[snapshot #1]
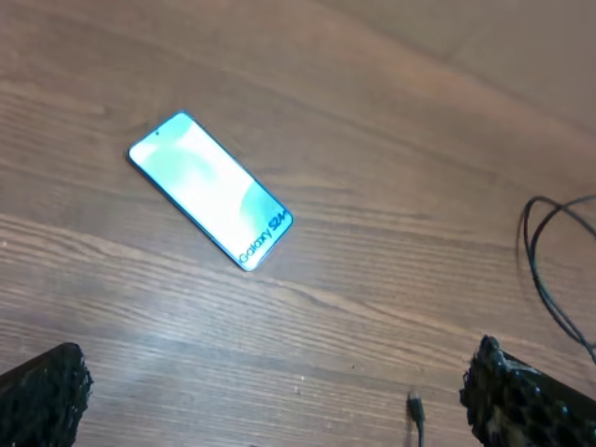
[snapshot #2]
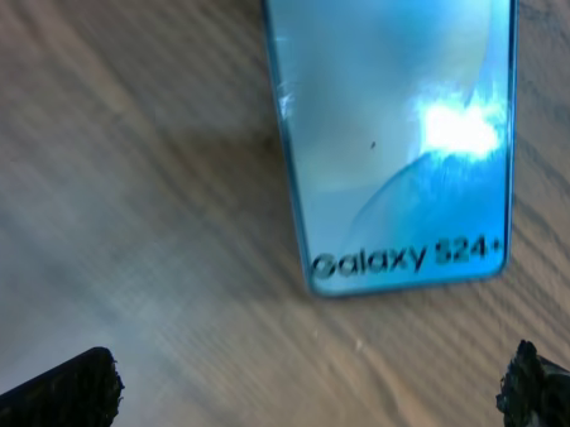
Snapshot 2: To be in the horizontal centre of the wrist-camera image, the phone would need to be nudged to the left.
